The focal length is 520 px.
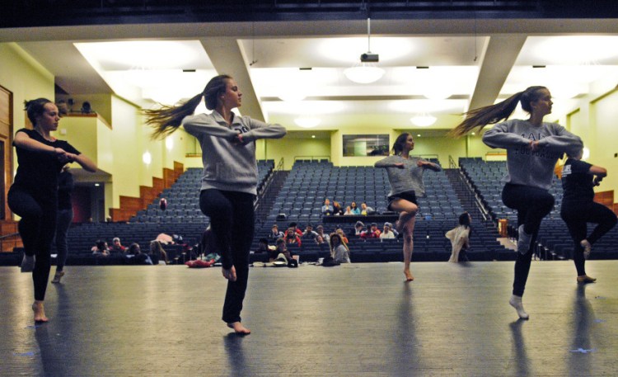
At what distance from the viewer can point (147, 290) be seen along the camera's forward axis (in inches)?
172

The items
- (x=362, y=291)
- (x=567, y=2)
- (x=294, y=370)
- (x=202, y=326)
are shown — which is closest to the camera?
(x=294, y=370)

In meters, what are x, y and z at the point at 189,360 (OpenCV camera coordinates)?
(-0.50, 0.72, 2.18)

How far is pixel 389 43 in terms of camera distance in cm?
1508

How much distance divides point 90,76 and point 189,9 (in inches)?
237

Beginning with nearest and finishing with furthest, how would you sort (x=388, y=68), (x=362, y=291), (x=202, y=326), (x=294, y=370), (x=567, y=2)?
(x=294, y=370)
(x=202, y=326)
(x=362, y=291)
(x=567, y=2)
(x=388, y=68)

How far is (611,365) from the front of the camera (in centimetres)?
200

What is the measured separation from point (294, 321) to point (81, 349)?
1119mm

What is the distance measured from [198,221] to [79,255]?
7.72 meters

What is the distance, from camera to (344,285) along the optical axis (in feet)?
14.7

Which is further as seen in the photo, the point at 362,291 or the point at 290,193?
the point at 290,193

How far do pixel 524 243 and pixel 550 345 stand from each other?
0.82 m

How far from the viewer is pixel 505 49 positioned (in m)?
14.6

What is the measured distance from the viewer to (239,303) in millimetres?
2729

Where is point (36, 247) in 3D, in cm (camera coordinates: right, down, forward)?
(-162, 35, 312)

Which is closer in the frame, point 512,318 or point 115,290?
point 512,318

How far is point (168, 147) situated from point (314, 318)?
869 inches

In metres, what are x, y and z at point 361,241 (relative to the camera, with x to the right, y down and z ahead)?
(1.02, 1.03, 10.23)

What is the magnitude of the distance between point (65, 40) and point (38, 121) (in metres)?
11.9

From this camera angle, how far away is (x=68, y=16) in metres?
12.6

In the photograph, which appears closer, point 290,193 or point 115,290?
point 115,290

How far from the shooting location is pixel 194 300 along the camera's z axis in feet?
12.5

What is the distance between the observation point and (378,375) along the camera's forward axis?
192cm
